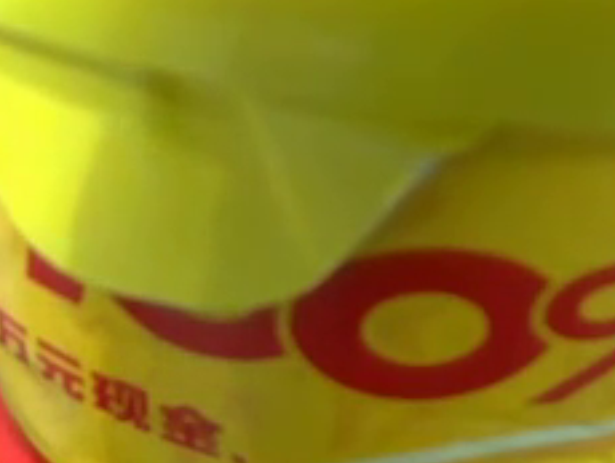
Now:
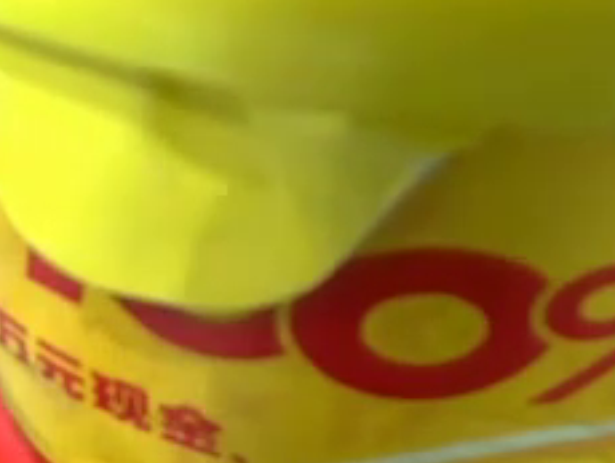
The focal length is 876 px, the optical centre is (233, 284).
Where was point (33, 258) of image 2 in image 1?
on the gripper
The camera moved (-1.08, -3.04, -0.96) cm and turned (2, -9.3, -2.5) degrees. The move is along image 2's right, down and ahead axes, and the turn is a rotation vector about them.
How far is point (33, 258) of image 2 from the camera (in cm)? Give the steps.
Same point in image 1: it moves with the camera, so can't triangulate
Depth ≈ 5.0 cm
